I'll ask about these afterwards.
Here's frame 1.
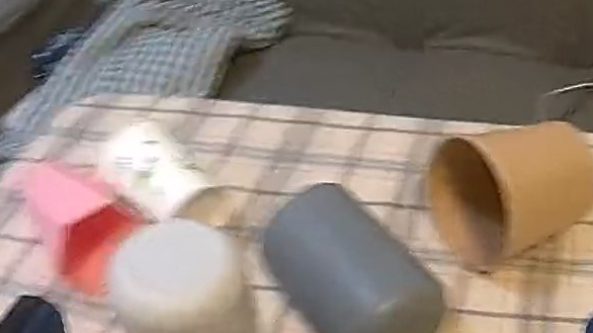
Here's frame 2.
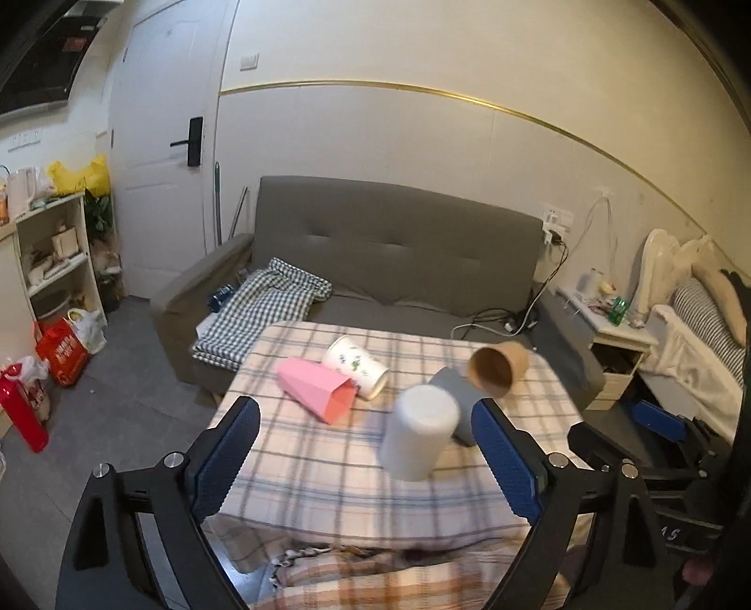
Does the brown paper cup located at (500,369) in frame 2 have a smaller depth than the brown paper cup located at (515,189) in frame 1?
no
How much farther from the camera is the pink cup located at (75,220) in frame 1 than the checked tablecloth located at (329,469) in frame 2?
6.1 cm
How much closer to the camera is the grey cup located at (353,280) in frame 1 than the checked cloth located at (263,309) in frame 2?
55.9 cm
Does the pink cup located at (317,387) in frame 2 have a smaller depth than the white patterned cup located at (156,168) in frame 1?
yes
